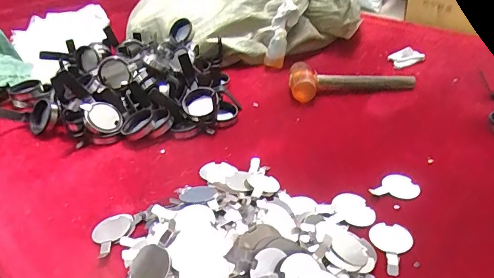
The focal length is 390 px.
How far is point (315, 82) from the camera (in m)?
0.859
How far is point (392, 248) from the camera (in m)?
0.522
